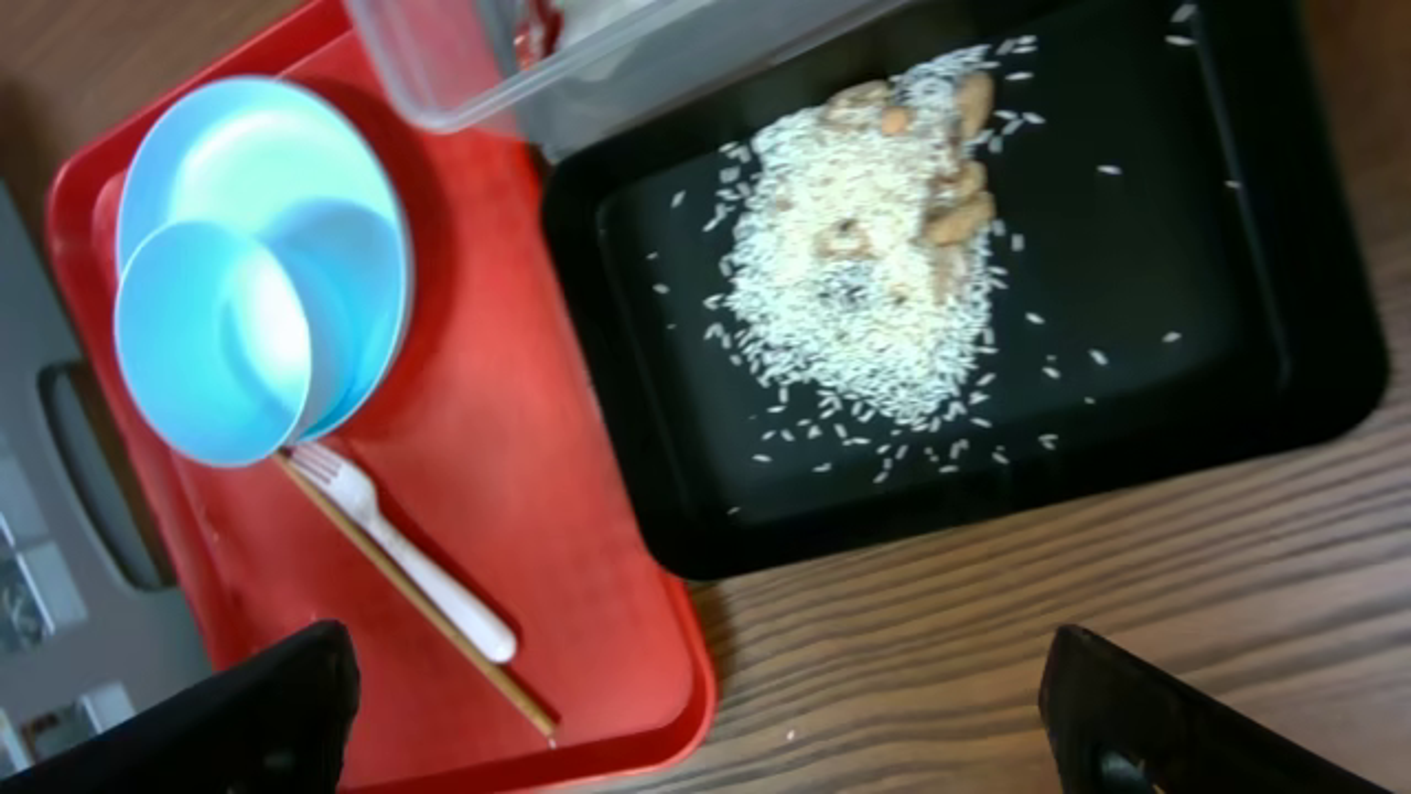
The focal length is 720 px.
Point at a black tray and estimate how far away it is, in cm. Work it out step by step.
Location: (1169, 252)
Opposite edges: (584, 346), (1336, 172)
Apparent span = √((1336 - 584)² + (346 - 172)²) = 772 px
Physical span ≈ 27.1 cm
Depth = focal length · physical span / apparent span = 720 · 27.1 / 772 = 25.3 cm
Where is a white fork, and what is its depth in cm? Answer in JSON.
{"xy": [349, 488], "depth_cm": 38.3}
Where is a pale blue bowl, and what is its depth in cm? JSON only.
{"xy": [256, 164], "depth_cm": 36.9}
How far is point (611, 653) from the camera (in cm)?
36.0
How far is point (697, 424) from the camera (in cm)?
33.2
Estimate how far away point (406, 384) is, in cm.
37.1
